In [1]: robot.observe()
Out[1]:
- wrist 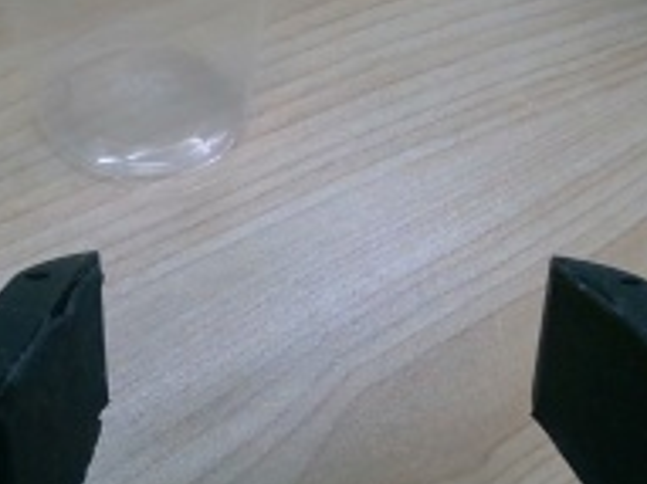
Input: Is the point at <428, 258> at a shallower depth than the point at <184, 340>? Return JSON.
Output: {"estimate": false}
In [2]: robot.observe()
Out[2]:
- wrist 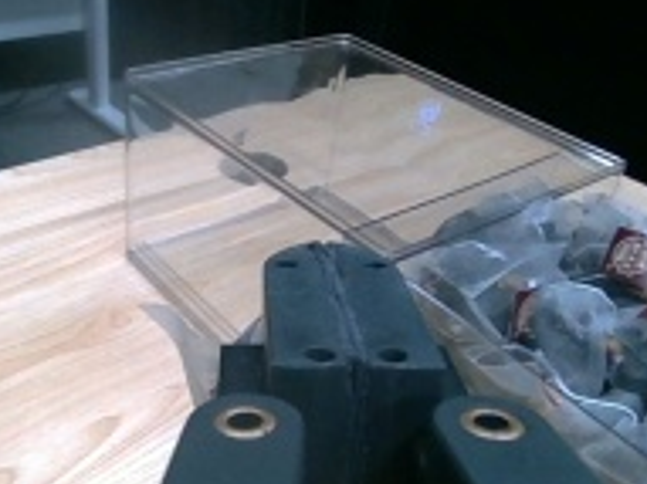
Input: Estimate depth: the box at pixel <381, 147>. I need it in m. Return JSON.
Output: {"estimate_m": 0.454}
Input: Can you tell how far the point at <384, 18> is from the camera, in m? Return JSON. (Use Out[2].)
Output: {"estimate_m": 1.425}
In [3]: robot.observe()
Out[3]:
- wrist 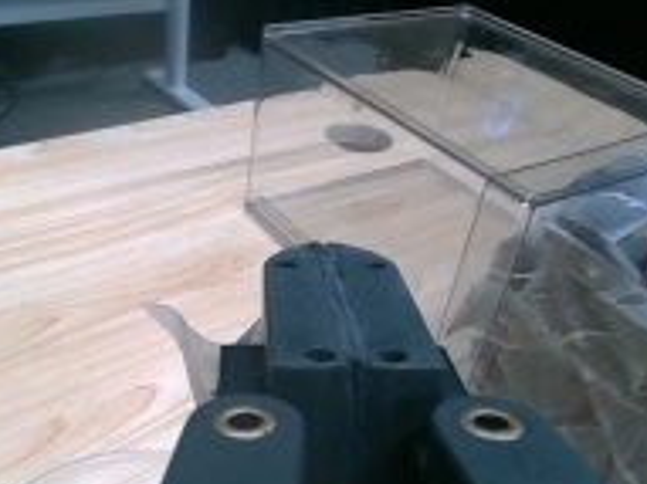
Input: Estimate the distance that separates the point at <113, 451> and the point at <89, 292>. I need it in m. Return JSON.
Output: {"estimate_m": 0.102}
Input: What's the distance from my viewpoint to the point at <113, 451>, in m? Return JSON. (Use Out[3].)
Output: {"estimate_m": 0.281}
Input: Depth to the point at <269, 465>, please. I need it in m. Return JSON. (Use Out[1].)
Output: {"estimate_m": 0.125}
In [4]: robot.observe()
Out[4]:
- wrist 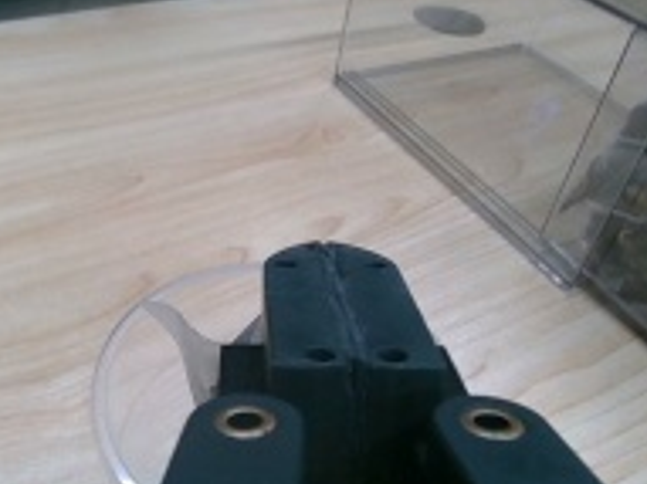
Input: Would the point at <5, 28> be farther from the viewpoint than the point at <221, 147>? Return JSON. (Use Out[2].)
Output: {"estimate": true}
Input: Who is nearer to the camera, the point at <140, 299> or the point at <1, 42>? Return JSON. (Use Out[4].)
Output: {"estimate": "point at <140, 299>"}
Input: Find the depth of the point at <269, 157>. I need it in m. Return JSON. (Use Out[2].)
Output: {"estimate_m": 0.458}
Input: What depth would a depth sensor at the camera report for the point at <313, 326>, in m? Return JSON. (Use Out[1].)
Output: {"estimate_m": 0.144}
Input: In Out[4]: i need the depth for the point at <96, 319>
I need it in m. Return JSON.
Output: {"estimate_m": 0.259}
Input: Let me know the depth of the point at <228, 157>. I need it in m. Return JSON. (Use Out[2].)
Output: {"estimate_m": 0.309}
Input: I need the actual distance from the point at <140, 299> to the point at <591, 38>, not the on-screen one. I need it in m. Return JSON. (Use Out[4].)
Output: {"estimate_m": 0.191}
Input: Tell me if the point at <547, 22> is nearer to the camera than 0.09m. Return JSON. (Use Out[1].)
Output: {"estimate": false}
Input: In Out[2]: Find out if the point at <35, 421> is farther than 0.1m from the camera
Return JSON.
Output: {"estimate": true}
